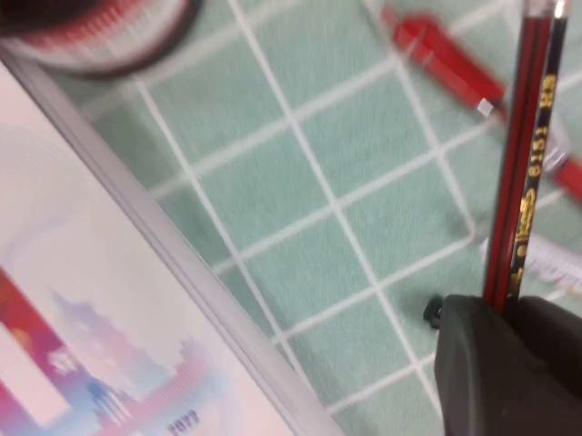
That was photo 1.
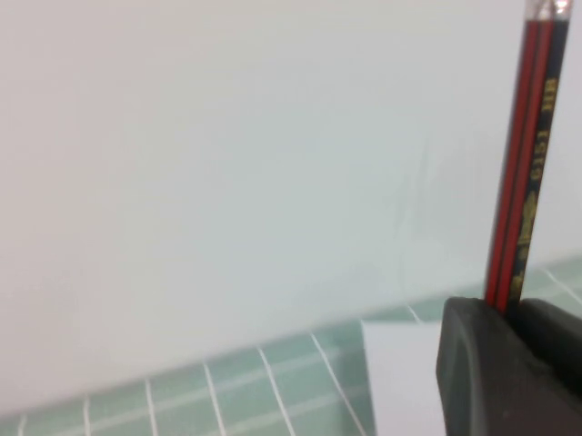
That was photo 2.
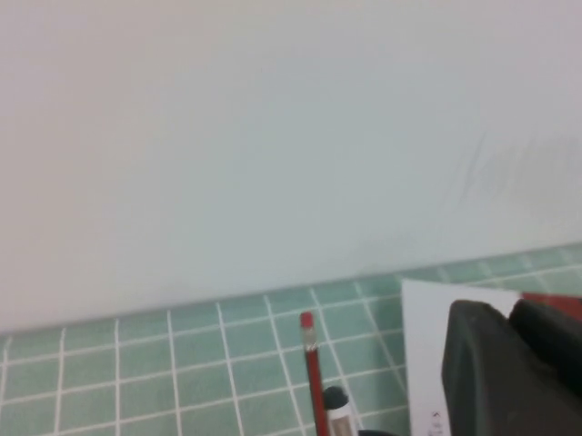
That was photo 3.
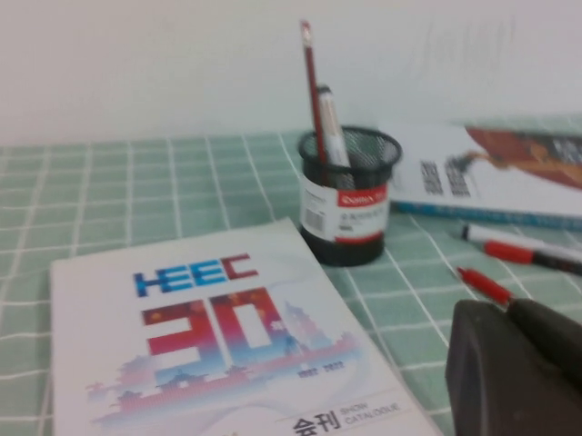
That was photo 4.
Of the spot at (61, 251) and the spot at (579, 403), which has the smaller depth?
The spot at (579, 403)
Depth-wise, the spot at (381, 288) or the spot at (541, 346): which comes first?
The spot at (541, 346)
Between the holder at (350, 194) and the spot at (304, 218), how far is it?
About 60 mm
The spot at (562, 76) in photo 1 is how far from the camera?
About 231 mm
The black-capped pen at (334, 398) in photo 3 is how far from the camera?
About 478 mm
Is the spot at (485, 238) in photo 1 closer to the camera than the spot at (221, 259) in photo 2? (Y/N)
Y
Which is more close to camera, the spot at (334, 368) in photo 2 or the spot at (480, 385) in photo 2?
The spot at (480, 385) in photo 2
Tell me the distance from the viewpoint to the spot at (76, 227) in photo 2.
About 391 mm
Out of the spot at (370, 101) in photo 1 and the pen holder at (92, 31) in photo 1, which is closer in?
The pen holder at (92, 31) in photo 1
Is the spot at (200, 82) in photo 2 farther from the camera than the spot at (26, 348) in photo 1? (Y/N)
Y
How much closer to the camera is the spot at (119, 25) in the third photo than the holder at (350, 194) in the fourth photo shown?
91 mm
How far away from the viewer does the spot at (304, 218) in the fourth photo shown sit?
About 511 mm
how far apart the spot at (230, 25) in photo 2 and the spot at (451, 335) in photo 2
About 293 mm
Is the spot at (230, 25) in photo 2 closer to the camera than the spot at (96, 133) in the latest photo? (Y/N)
Y
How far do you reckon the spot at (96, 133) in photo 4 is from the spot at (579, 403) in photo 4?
About 727 mm
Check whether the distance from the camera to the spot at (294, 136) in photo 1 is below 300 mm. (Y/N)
Y
